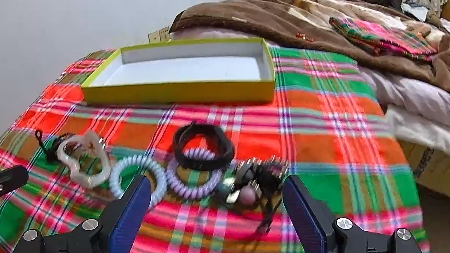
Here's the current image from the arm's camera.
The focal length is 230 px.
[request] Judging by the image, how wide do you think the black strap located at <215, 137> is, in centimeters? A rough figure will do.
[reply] Close to 6 cm.
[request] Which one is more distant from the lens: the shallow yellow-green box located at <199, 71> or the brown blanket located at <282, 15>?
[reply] The brown blanket is further.
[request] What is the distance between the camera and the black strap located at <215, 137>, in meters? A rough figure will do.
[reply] Looks like 0.22 m.
